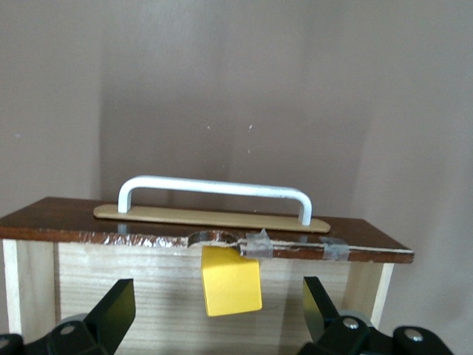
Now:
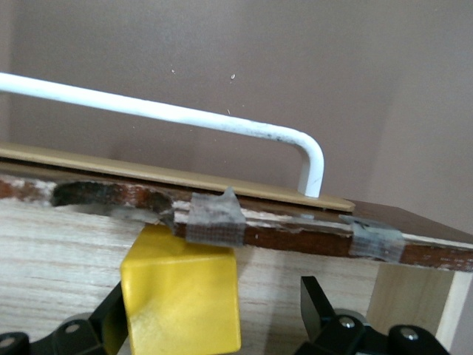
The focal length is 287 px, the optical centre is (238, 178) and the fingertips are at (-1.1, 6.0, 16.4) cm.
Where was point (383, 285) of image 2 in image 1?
[354, 268]
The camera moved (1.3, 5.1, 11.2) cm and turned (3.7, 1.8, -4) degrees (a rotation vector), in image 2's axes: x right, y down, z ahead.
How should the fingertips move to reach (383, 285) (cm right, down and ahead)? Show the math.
Match in image 1: (354, 268)
Lens distortion: small
Without the rotation = (354, 268) rotated by (-3.7, -1.8, 4) degrees = (339, 295)
Parallax in x = 339 - 383 = -44 px
Pixels from centre = 339 - 238 = 101 px
Depth = (focal length * move right - pixels from centre * move ahead) / parallax = (287 * 1.3 - 101 * 11.2) / (-44) = (373.1 - 1131.2) / (-44) = -758.1 / (-44) = 17.2 cm
Right of the camera = (x - centre x) * depth / focal length = (383 - 238) * 17.2 / 287 = 8.7 cm
Down from the camera = (y - centre y) * depth / focal length = (285 - 178) * 17.2 / 287 = 6.4 cm
Offset = (right, down, depth) - fingertips = (8.7, 6.4, 17.2) - (-1.1, 6.0, 16.4) = (9.8, 0.4, 0.8) cm
Between the fingers? no
